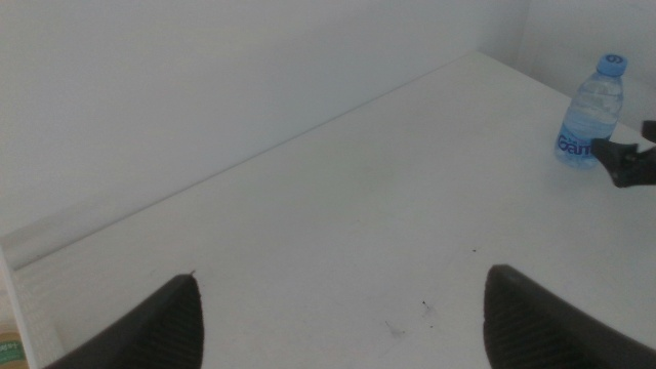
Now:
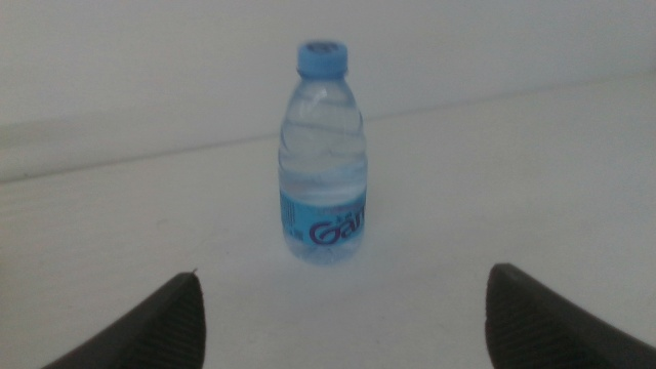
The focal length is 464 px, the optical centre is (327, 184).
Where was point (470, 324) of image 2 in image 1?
[358, 289]
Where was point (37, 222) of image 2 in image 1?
[71, 288]
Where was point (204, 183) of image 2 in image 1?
[174, 227]
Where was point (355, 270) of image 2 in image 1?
[288, 270]
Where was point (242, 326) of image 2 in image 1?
[230, 325]
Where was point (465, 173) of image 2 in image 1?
[350, 174]
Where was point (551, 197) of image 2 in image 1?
[405, 182]
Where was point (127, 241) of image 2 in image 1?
[139, 286]
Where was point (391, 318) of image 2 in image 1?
[313, 297]
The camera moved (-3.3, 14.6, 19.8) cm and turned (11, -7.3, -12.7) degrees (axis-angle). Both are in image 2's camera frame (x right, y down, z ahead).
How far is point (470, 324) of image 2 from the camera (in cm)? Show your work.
Match in image 1: (358, 289)
Lens distortion: small
Corrected for the turn = (358, 289) rotated by (-11, 7.3, 12.7) degrees = (386, 401)
Parallax in x = 386 - 470 = -84 px
Pixels from centre = 386 - 327 = 59 px
Depth = (focal length * move right - pixels from centre * move ahead) / parallax = (464 * (-3.3) - 59 * 19.8) / (-84) = (-1531.2 - 1168.2) / (-84) = -2699.4 / (-84) = 32.1 cm
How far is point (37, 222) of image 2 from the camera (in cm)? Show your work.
Match in image 1: (71, 288)
Lens distortion: small
Corrected for the turn = (71, 288) rotated by (-11, 7.3, 12.7) degrees = (107, 323)
Parallax in y = 323 - 222 = 101 px
Pixels from centre = 323 - 184 = 139 px
Depth = (focal length * move down - pixels from centre * move ahead) / parallax = (464 * 14.6 - 139 * 19.8) / 101 = (6774.4 - 2752.2) / 101 = 4022.2 / 101 = 39.8 cm
